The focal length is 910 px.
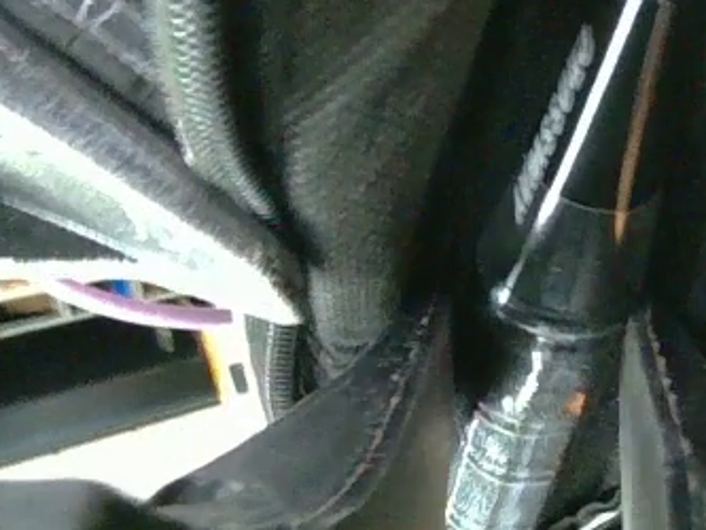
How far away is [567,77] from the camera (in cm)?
10.5

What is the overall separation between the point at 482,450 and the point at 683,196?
0.051 metres

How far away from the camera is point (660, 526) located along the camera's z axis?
3.26 inches

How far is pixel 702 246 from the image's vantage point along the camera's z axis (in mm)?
119

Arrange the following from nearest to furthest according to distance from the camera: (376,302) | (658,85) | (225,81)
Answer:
1. (225,81)
2. (658,85)
3. (376,302)

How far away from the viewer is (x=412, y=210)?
11.0 centimetres

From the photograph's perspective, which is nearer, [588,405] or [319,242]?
[319,242]

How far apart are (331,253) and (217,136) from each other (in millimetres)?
25

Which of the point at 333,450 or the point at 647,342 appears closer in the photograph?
the point at 333,450

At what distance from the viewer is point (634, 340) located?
11.5 cm

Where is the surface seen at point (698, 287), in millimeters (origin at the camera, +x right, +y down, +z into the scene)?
(49, 3, 123)

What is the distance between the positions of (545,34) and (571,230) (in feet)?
0.084

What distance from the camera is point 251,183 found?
0.323 ft

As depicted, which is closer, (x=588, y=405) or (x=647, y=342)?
(x=647, y=342)

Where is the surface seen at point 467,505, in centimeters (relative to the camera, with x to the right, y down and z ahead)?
(1.9, 3.9, 15.0)

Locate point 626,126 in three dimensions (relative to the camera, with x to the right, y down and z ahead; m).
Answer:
(0.032, -0.016, 0.104)

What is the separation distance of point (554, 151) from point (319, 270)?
0.105 feet

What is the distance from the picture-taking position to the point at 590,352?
0.126m

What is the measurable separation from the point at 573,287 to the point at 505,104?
0.027 metres

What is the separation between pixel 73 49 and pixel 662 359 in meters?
0.076

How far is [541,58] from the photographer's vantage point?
10.6 cm

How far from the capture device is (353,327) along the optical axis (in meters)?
0.125

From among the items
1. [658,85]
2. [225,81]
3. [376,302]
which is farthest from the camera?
[376,302]
